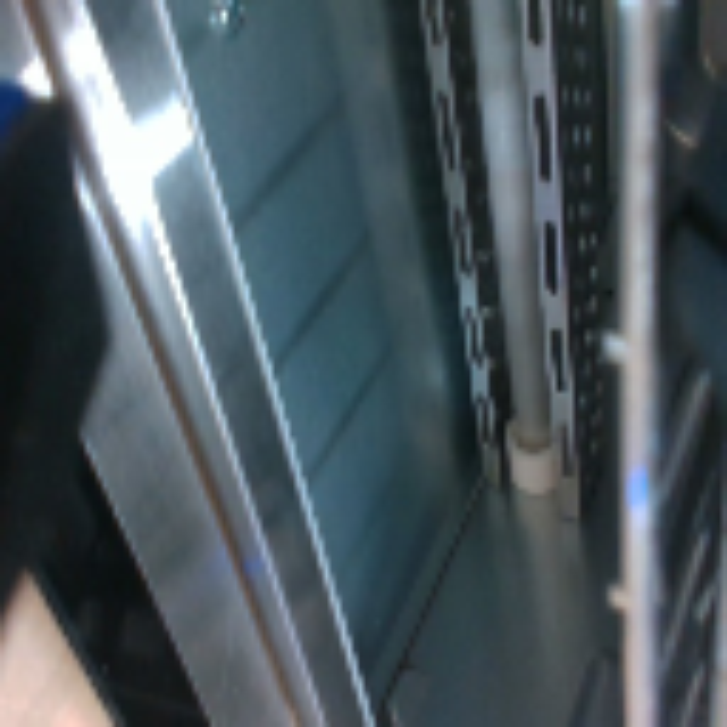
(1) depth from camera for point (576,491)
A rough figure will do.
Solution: approximately 19 cm
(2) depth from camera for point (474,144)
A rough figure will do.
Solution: approximately 17 cm
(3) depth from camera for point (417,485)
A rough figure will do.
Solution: approximately 18 cm
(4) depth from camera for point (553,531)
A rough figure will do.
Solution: approximately 20 cm
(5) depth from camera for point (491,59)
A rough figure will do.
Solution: approximately 15 cm
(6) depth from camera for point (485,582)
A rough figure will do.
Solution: approximately 19 cm
